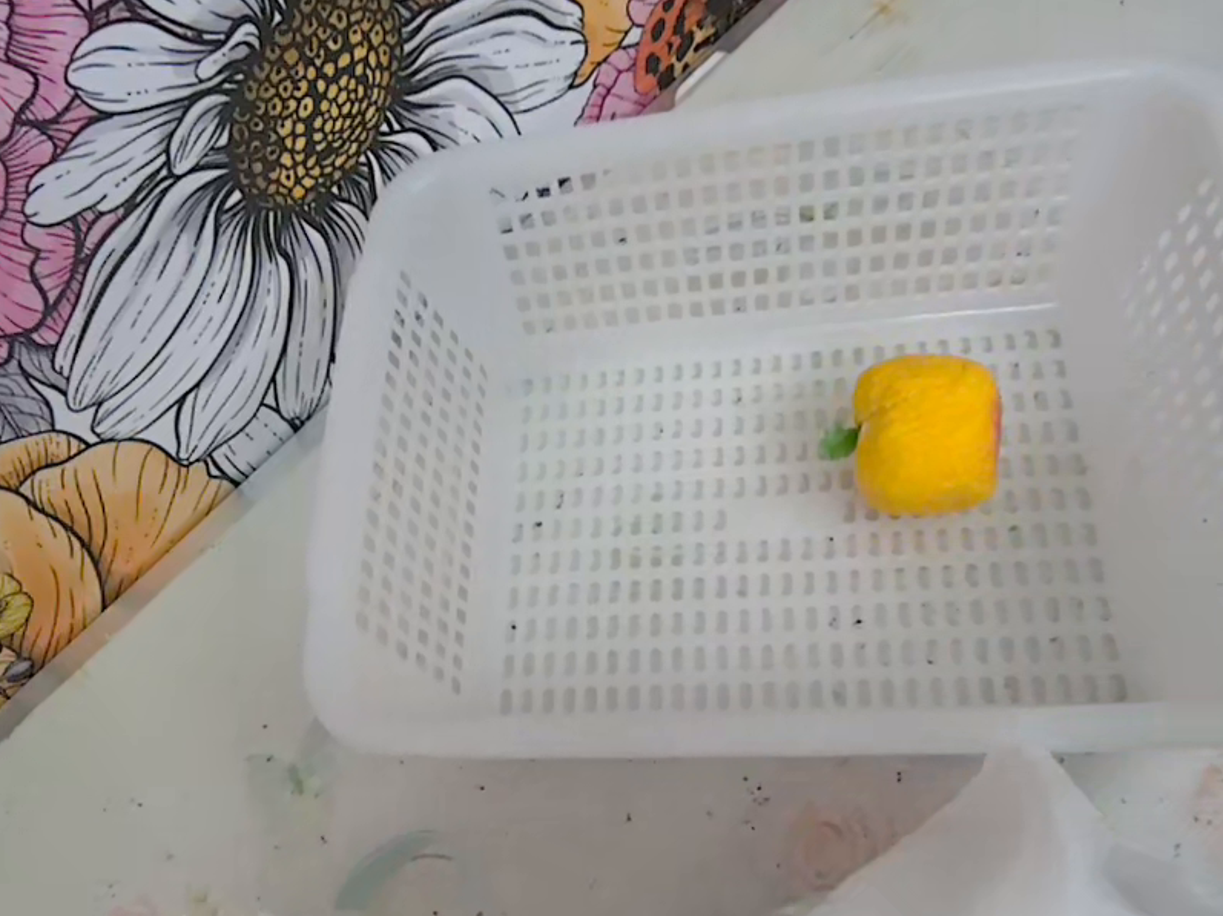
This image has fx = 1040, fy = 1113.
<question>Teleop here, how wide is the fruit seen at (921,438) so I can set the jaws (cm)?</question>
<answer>about 6.4cm</answer>
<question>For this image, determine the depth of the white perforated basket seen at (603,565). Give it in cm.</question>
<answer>about 47.9cm</answer>
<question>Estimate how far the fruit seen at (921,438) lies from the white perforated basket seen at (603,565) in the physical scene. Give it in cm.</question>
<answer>about 14.8cm</answer>
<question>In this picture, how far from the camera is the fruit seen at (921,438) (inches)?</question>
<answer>about 15.9in</answer>
